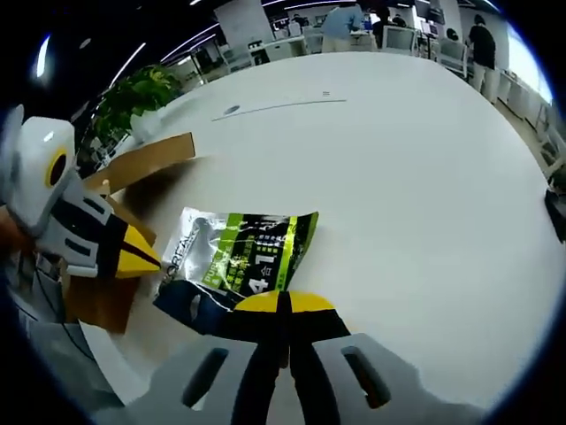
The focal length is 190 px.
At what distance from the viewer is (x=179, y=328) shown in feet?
0.420

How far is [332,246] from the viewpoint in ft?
0.460

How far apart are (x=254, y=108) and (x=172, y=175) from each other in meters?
0.209

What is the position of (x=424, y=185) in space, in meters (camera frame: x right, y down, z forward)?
(0.137, -0.023, 0.144)

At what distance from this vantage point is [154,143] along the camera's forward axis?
0.183m

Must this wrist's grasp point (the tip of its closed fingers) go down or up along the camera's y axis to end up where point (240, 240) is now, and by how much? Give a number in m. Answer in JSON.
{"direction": "up", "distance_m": 0.028}

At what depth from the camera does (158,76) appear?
43.6 cm

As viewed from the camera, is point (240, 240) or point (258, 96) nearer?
point (240, 240)

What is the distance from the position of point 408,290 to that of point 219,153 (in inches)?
11.40

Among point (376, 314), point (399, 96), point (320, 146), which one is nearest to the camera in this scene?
point (376, 314)

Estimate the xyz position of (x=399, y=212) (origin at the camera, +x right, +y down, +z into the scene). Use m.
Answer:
(0.099, 0.002, 0.138)

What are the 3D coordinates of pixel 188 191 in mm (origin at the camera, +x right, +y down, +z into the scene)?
(-133, -25, 236)

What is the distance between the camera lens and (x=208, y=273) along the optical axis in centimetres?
15.2

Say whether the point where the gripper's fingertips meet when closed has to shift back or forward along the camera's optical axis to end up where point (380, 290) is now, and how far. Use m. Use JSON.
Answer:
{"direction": "back", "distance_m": 0.018}

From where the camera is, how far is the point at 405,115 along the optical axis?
0.692 ft

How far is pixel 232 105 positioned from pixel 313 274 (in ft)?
1.404

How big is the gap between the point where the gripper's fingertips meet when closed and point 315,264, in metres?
0.020

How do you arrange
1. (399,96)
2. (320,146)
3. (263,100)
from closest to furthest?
1. (320,146)
2. (399,96)
3. (263,100)

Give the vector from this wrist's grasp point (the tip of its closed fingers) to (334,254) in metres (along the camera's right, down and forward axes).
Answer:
(0.027, -0.021, 0.008)

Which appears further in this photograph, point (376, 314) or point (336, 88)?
point (336, 88)

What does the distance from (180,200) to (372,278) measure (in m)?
0.245

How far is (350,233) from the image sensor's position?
0.465ft

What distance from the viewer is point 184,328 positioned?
0.418ft

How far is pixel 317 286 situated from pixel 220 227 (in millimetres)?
109

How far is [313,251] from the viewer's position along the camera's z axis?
142mm

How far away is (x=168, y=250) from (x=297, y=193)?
0.526 feet
